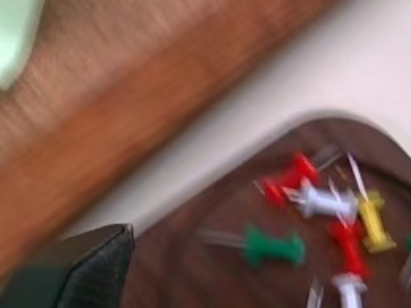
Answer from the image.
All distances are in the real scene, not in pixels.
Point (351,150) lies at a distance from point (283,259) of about 3.6 cm.
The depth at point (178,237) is 14.1 cm.
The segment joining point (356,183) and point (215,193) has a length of 3.7 cm.
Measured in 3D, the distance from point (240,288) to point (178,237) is 1.8 cm.
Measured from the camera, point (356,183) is 15.7 cm away.
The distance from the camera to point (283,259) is 14.4 cm.
